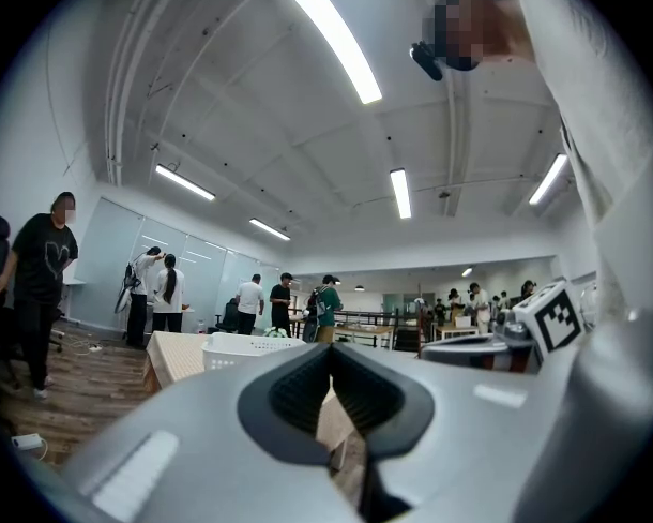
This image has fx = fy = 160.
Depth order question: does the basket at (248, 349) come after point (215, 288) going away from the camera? No
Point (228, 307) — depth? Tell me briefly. 355 centimeters or so.
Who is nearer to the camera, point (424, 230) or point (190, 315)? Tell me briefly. Looks like point (190, 315).
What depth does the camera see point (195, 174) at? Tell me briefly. It's 278 centimeters away.
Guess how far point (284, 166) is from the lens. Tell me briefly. It's 295 centimeters away.
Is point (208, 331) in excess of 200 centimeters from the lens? Yes
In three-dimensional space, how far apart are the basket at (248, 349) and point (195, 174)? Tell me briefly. Approximately 414 centimeters.
